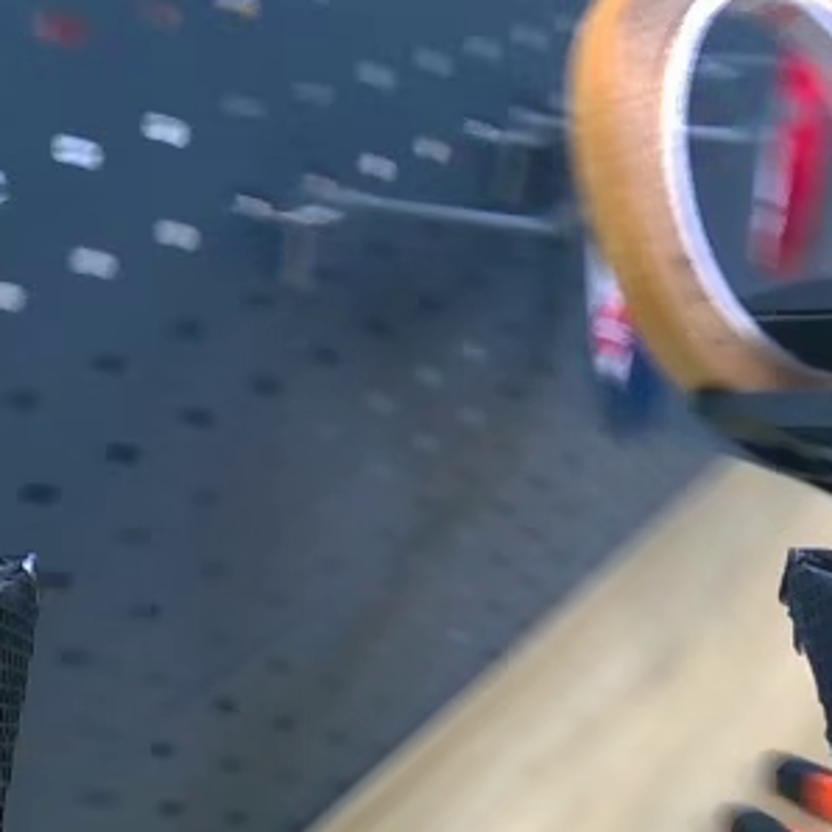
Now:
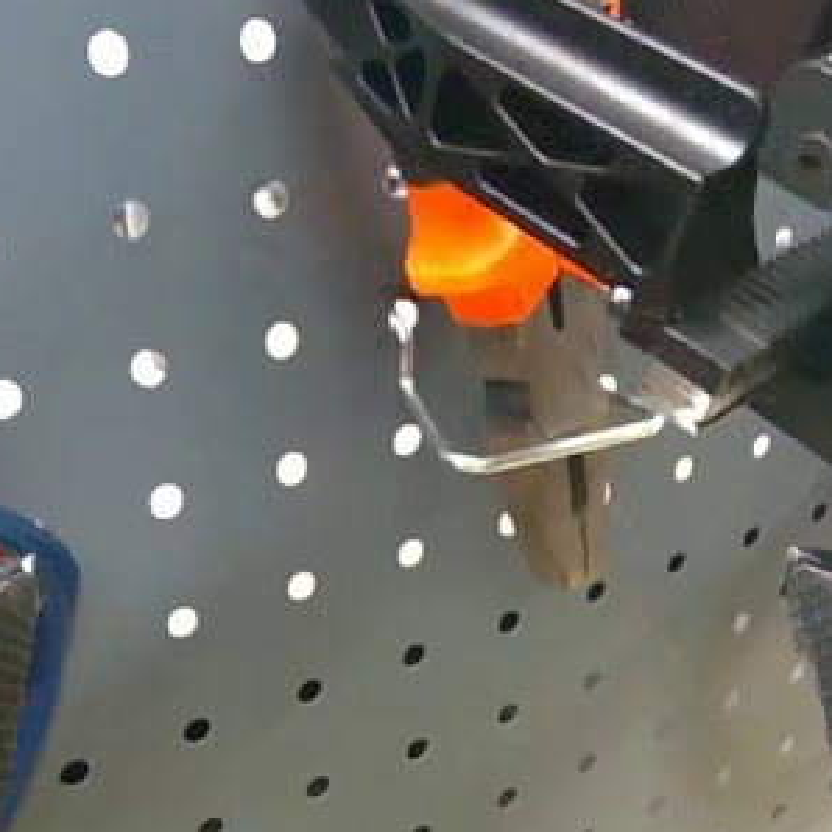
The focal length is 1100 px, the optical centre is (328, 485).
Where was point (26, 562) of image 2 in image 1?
on the gripper
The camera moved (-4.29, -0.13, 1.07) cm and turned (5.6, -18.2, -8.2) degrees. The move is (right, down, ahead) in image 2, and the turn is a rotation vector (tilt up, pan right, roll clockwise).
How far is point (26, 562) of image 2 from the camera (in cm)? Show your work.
Match in image 1: it moves with the camera, so can't triangulate
Depth ≈ 9.8 cm
